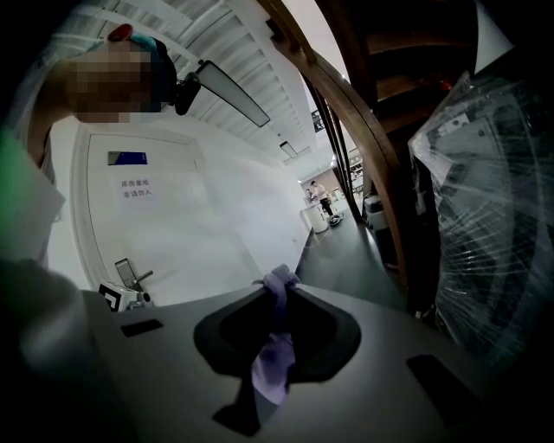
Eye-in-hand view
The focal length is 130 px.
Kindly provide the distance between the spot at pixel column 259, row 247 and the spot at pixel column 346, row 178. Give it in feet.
5.5 feet
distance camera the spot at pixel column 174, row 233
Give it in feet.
2.3 feet
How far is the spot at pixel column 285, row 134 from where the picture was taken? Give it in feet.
8.8 feet
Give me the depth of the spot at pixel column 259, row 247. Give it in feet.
4.6 feet
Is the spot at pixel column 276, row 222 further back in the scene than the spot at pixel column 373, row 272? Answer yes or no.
yes
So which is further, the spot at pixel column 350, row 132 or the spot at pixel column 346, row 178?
the spot at pixel column 346, row 178
